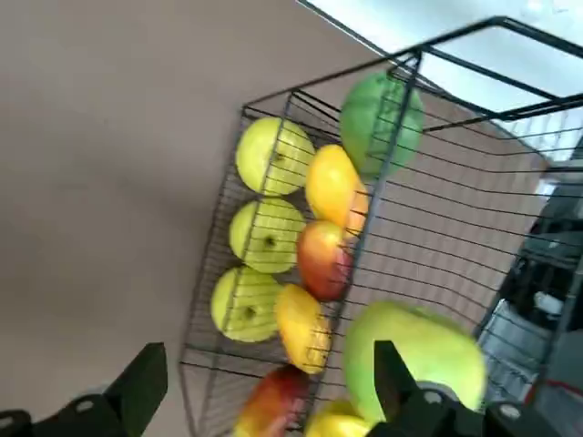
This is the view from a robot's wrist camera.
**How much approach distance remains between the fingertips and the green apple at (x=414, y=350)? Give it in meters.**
Approx. 0.047 m.

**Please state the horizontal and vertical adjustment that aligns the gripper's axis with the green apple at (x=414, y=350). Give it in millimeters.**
80 mm right and 27 mm down.

